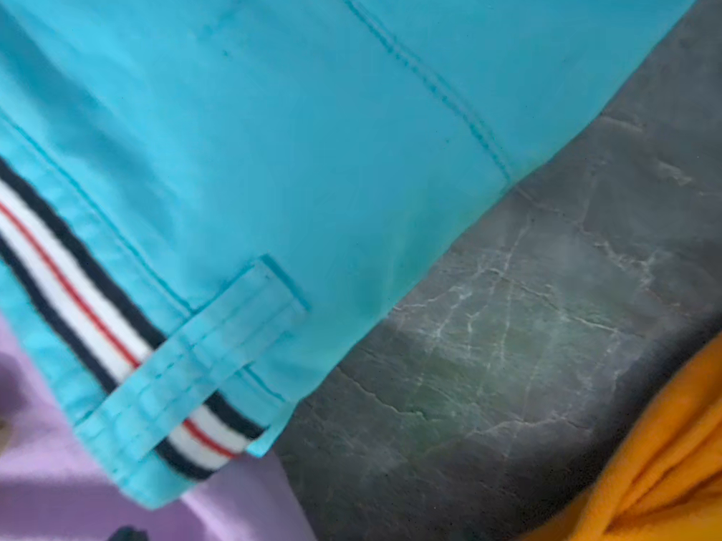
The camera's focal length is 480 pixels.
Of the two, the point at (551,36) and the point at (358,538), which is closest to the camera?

The point at (551,36)

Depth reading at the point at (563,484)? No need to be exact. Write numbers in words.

One hundred eighty-seven millimetres

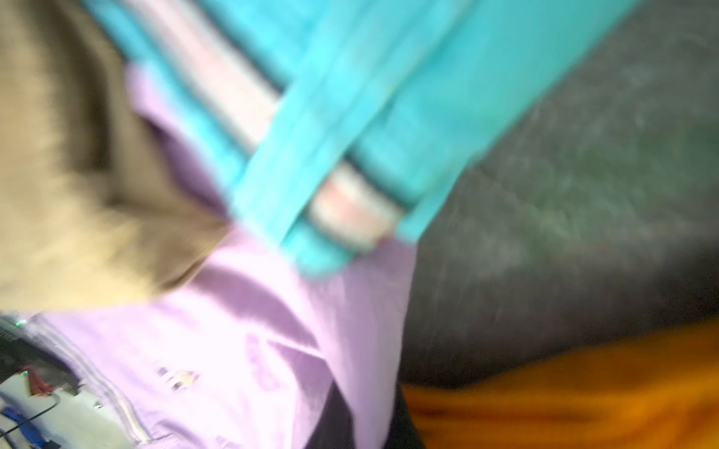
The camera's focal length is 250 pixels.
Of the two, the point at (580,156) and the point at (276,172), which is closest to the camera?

The point at (276,172)

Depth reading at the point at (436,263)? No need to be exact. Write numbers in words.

One hundred twelve millimetres

